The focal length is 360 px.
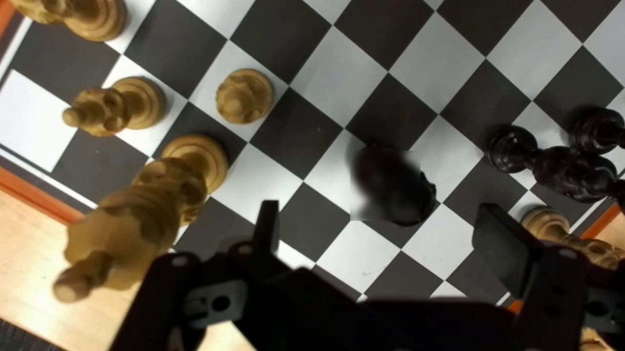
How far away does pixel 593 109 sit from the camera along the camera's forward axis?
213 millimetres

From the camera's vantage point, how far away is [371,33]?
0.640 feet

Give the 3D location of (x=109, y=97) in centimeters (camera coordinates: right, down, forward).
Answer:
(-8.6, -3.3, 15.1)

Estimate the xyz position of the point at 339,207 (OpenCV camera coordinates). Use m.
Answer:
(0.016, 0.019, 0.222)

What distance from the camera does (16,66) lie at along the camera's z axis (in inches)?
7.37

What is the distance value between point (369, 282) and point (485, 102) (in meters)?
0.134

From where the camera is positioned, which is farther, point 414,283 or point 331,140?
point 414,283

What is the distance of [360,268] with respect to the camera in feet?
0.776

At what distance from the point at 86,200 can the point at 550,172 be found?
0.819ft

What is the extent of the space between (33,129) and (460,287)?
27.8cm

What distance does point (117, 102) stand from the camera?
5.99 inches

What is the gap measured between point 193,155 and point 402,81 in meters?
0.123

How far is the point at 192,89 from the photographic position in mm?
197

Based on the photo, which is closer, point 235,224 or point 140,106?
point 140,106

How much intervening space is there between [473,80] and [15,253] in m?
0.308

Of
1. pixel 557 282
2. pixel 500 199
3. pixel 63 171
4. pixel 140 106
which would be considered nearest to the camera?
pixel 557 282

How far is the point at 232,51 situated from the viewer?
0.193 metres

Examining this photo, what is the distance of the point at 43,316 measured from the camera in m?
0.251

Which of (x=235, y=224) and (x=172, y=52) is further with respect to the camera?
(x=235, y=224)

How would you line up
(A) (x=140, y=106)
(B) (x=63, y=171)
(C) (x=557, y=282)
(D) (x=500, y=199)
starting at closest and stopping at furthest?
1. (C) (x=557, y=282)
2. (A) (x=140, y=106)
3. (B) (x=63, y=171)
4. (D) (x=500, y=199)

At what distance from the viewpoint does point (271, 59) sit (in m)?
0.196

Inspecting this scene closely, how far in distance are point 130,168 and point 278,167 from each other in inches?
3.36

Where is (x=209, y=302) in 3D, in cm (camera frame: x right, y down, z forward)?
(-3.2, 3.9, 11.0)
